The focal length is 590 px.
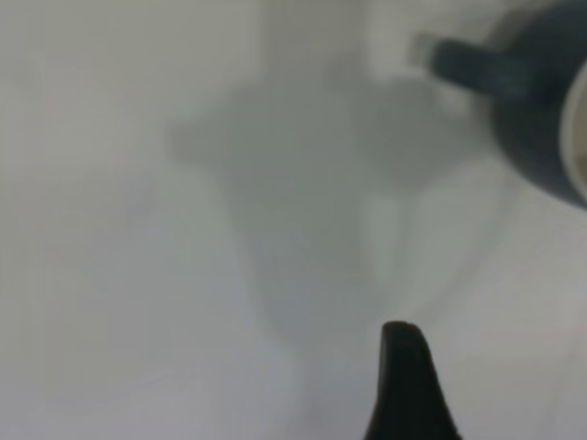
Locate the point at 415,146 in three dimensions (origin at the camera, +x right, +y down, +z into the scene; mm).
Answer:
(64, -39, 313)

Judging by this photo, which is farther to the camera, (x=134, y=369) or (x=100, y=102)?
(x=134, y=369)

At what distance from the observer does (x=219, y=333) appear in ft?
1.14

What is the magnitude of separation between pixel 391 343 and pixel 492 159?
0.729ft

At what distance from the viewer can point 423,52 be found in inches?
11.82

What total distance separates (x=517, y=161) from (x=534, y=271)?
0.07 metres

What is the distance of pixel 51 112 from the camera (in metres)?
0.32

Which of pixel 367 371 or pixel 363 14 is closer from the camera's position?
pixel 363 14

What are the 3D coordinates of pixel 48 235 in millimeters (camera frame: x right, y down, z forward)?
(-137, 9, 336)

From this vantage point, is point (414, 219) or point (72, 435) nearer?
point (414, 219)

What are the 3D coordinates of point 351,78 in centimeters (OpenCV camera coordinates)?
(2.9, -7.2, 30.5)

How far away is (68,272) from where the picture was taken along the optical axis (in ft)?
1.12

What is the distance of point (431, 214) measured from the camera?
323mm

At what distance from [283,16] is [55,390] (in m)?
0.26

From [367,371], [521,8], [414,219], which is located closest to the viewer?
[521,8]

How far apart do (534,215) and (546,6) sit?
10.5 centimetres

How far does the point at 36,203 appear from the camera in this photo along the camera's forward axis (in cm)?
33.1

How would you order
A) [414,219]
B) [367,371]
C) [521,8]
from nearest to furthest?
[521,8]
[414,219]
[367,371]

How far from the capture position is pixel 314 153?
1.039 feet

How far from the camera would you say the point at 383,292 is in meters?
0.34

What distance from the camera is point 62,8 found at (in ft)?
0.99

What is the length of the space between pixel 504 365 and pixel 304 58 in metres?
0.21

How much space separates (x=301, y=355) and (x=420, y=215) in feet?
0.36
